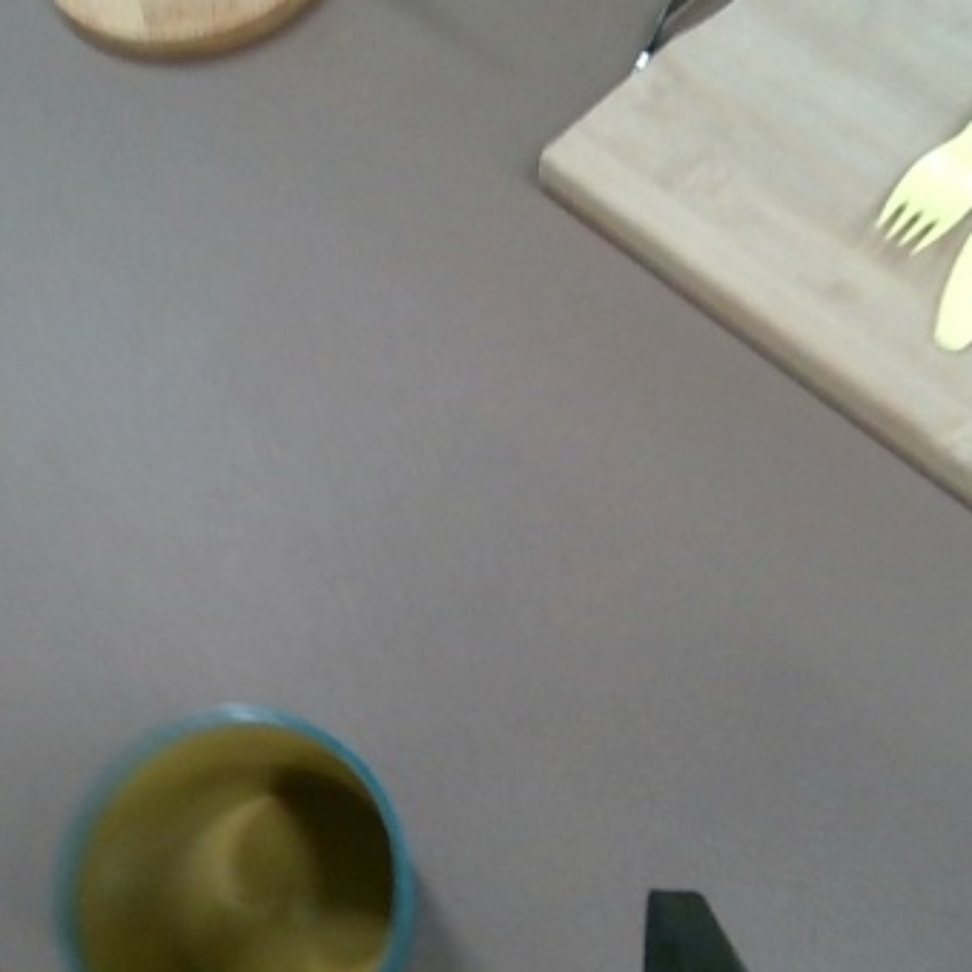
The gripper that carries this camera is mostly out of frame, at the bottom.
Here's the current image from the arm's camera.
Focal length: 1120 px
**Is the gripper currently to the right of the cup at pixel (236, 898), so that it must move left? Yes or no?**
Yes.

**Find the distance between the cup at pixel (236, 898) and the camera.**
34.6 centimetres.

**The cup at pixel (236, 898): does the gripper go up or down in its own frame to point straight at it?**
Down.

